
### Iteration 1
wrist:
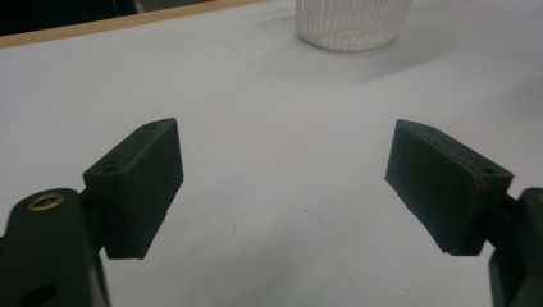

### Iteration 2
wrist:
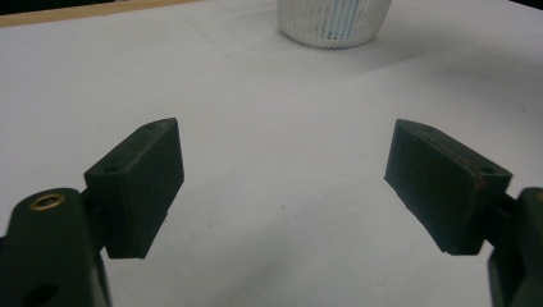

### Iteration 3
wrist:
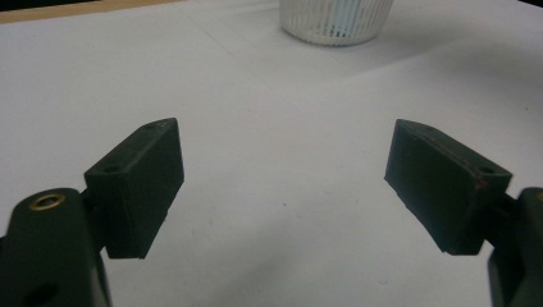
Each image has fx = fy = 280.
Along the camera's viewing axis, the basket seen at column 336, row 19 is 27 centimetres out.
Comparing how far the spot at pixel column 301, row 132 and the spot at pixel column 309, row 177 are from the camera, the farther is the spot at pixel column 301, row 132.
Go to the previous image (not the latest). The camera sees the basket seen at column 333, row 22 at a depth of 27 centimetres.
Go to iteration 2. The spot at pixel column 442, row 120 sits 22 centimetres from the camera.
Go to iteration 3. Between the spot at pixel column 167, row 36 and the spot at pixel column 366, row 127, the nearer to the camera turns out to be the spot at pixel column 366, row 127.
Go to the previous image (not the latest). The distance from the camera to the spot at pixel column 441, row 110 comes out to 23 centimetres.
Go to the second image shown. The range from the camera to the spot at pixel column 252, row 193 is 16 centimetres.
